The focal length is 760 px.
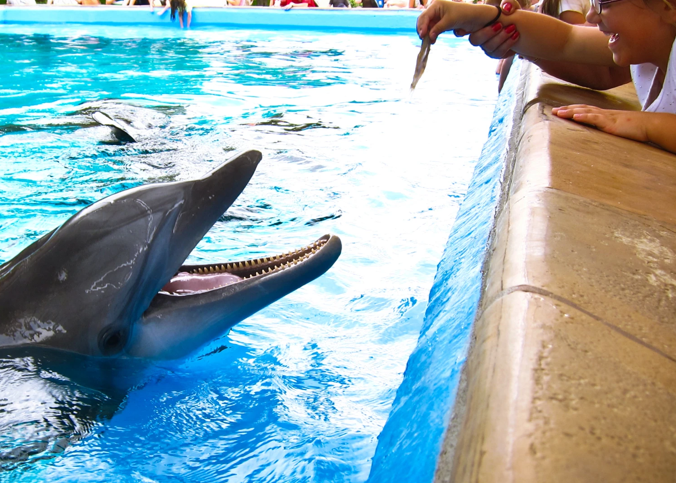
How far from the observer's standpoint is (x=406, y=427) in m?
1.75

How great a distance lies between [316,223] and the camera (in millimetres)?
4243

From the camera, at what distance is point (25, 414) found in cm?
213

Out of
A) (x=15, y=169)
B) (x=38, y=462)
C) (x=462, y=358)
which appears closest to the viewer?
(x=462, y=358)

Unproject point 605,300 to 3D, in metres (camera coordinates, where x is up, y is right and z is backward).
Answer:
(-0.09, 0.42, -1.21)

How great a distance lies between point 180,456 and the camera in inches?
86.6

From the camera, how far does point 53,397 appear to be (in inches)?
86.2

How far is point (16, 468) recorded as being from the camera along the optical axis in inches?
79.0

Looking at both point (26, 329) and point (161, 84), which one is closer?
point (26, 329)

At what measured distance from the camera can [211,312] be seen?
2.31 meters

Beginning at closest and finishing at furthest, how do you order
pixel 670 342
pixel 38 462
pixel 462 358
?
pixel 670 342 < pixel 462 358 < pixel 38 462

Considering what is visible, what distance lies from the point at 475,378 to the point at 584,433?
0.73 ft

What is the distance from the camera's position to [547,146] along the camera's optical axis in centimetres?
210

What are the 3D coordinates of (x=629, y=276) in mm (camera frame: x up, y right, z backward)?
(-60, 506, -1342)

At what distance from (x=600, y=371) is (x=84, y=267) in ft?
5.14

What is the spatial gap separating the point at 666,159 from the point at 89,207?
1702 mm

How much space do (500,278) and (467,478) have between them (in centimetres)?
51

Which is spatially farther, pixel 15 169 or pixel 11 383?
pixel 15 169

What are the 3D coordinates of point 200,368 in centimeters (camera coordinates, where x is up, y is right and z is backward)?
(-43, -47, -262)

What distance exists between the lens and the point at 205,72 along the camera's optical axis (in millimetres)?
10295

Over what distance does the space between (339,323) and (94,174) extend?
8.84 feet

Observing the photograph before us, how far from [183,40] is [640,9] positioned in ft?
43.8
